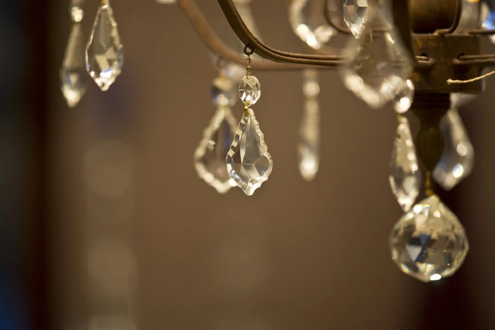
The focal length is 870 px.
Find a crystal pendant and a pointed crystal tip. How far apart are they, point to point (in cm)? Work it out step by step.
Crystal pendant: pixel (404, 167), depth ≈ 50.1 cm
Pointed crystal tip: pixel (104, 49), depth ≈ 47.2 cm
Gap across the image ≈ 17.9 cm
Depth gap = 50.1 - 47.2 = 2.9 cm
Straight-line distance = sqrt(gap across the image^2 + depth gap^2) = sqrt(17.9^2 + 2.9^2) = 18.1 cm
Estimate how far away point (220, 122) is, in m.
0.55
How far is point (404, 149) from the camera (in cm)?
50.6
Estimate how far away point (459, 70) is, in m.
0.49
